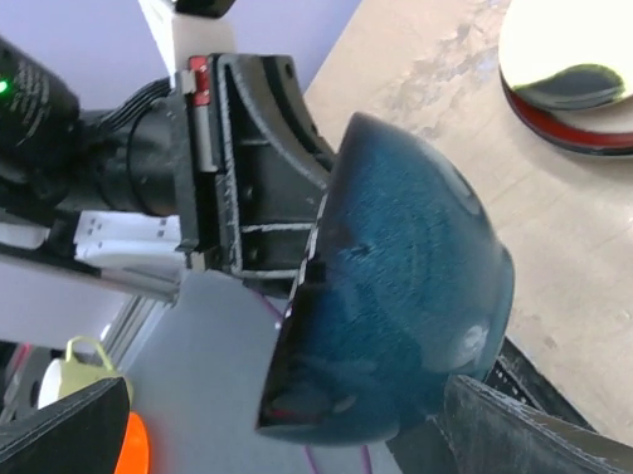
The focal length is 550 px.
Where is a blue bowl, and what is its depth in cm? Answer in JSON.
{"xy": [397, 313], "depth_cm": 14.8}
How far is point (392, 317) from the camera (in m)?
0.148
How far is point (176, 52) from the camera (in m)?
0.234
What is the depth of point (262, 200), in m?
0.254
